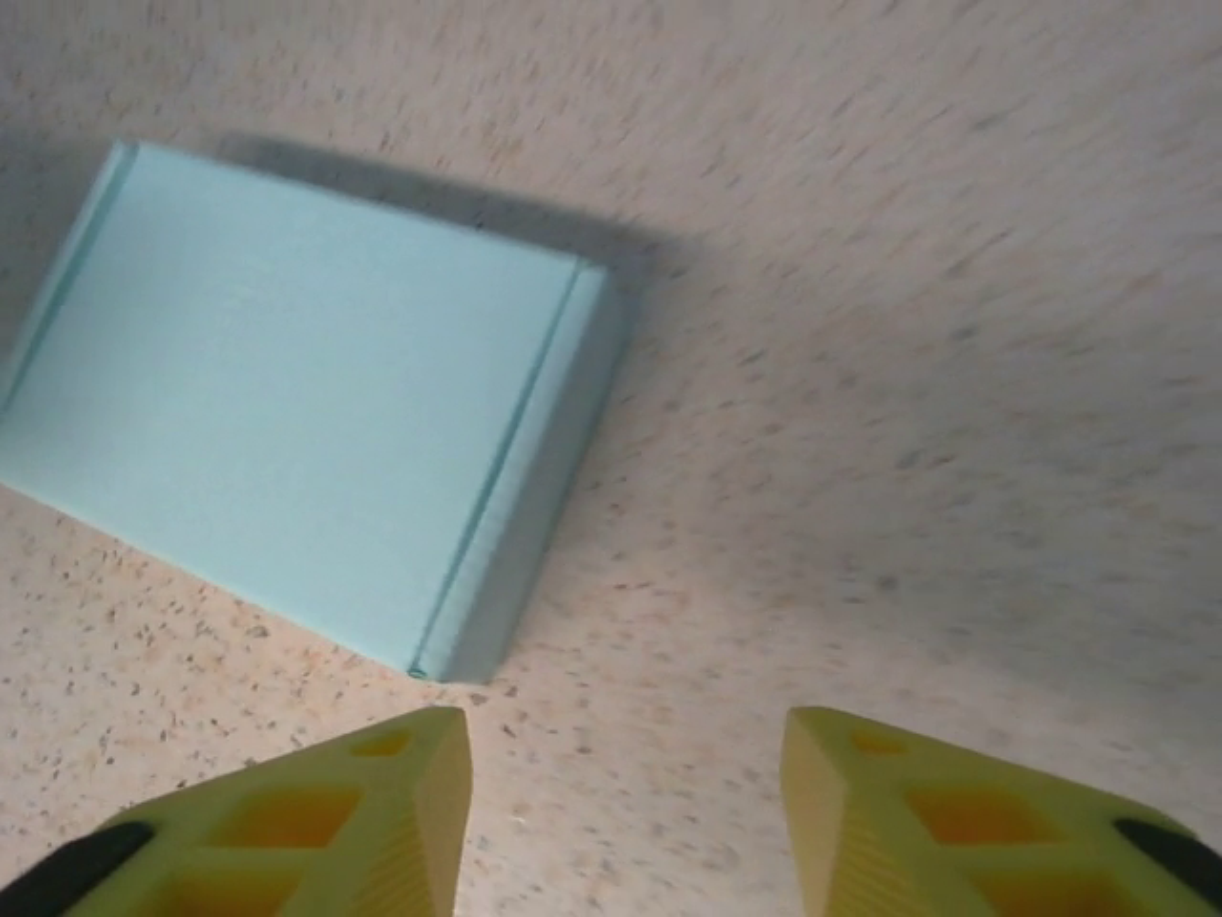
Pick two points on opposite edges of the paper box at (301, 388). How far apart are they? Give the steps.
Real size ≈ 15.8 cm
Edges: (43, 286), (566, 494)
Size in pixels = √((566 - 43)² + (494 - 286)²) = 563 px
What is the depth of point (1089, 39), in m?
0.201
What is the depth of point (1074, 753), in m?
0.169
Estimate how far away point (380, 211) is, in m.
0.190
